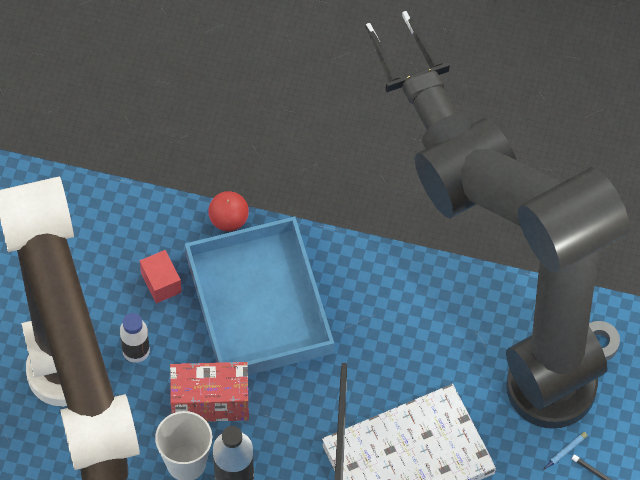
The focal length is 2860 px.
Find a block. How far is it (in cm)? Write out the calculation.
Pixel: (160, 276)
Endpoints: (151, 256), (169, 296)
Apparent size = √((169 − 151)² + (296 − 256)²) = 44 px
Actual size ≈ 6.9 cm
Depth = focal length × actual size / apparent size = 2860 × 6.9 / 44 = 448.5 cm
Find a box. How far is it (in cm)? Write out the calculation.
Pixel: (211, 390)
Endpoints: (171, 393), (247, 391)
Apparent size = √((247 − 171)² + (393 − 391)²) = 76 px
Actual size ≈ 11.6 cm
Depth = focal length × actual size / apparent size = 2860 × 11.6 / 76 = 436.5 cm
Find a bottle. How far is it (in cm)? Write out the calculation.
Pixel: (233, 456)
Endpoints: (213, 453), (252, 453)
Apparent size = 252 − 213 = 39 px
Actual size ≈ 5.8 cm
Depth = focal length × actual size / apparent size = 2860 × 5.8 / 39 = 425.3 cm
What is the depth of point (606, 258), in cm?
543.6
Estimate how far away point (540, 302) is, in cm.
414.0
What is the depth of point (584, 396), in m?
4.398
